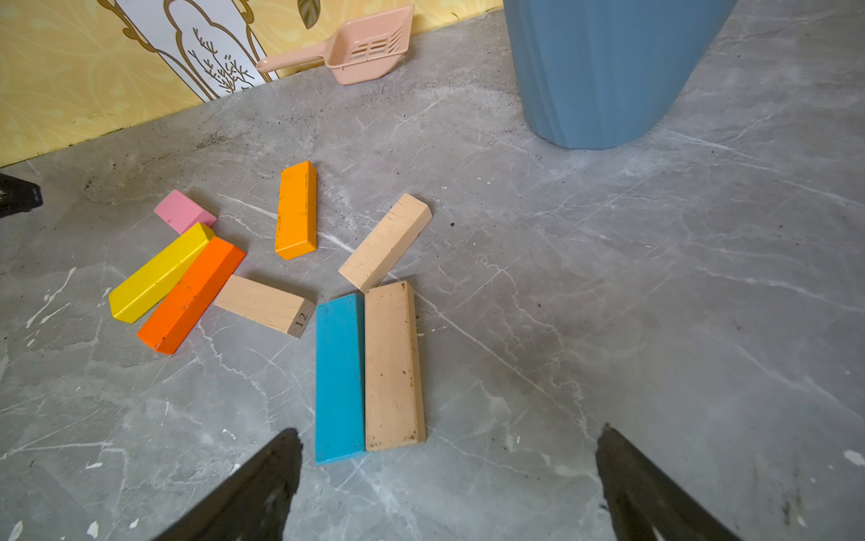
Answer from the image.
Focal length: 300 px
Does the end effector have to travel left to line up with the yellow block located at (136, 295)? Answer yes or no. yes
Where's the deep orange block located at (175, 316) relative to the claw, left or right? left
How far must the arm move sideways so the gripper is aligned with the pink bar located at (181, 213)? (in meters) left by 0.254 m
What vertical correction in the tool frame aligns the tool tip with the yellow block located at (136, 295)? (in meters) down by 0.040 m
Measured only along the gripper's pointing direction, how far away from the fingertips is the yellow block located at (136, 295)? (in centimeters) around 15.1 cm
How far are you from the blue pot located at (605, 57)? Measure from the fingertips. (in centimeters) around 19.1 cm
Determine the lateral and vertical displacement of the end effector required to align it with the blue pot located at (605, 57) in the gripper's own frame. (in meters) right by 0.085 m, up by 0.111 m
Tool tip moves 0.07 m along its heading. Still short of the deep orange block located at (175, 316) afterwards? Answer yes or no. yes
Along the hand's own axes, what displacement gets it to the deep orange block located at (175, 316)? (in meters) left by 0.203 m, down by 0.043 m, forward by 0.127 m
